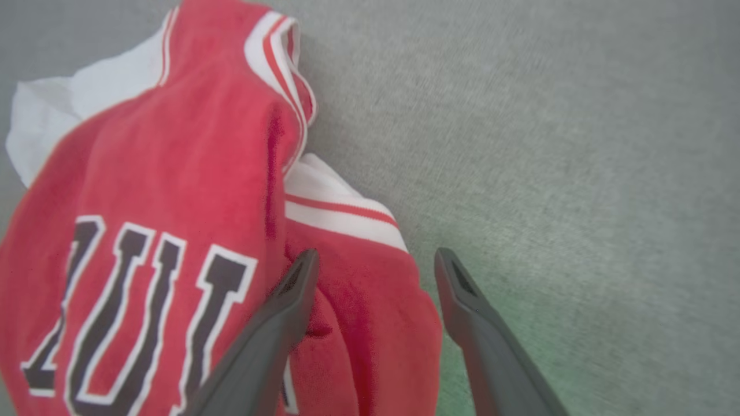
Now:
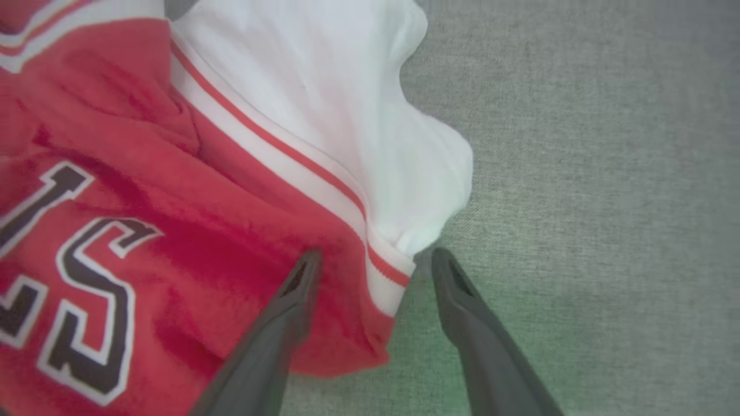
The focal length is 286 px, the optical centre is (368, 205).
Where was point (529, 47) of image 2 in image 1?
out of view
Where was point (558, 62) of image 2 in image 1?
out of view
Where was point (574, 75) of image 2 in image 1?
out of view
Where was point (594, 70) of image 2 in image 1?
out of view
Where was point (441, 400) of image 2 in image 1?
out of view
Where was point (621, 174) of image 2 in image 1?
out of view
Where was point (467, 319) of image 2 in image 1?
on the gripper
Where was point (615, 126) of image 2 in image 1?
out of view
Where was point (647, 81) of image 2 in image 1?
out of view
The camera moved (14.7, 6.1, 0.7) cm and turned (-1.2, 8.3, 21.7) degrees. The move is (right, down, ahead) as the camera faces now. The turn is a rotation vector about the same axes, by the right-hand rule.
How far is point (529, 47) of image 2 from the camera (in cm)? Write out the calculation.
Same point in image 1: out of view, so can't triangulate
Estimated depth ~ 12.2 cm
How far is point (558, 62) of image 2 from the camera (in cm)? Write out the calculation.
Same point in image 1: out of view, so can't triangulate
Estimated depth ~ 12.0 cm
